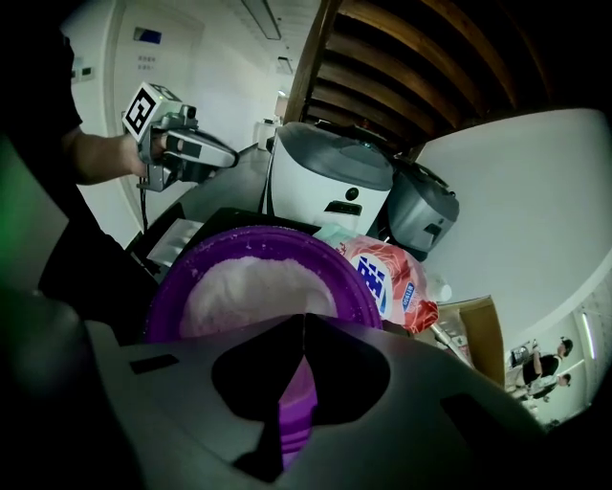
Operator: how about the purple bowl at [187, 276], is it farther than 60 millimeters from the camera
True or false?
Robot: true
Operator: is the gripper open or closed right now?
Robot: looks closed, tips together
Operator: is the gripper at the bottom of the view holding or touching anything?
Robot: it doesn't seem to be holding anything that can be seen.
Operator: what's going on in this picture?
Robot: a wrist or hand-held camera looks over a purple tub of white powder, with a red and white bag, a cardboard box and two grey and white machines nearby, while someone on the left holds another gripper with a marker cube on it.
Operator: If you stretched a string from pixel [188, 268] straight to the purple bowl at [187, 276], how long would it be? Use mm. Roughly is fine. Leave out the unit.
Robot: 7
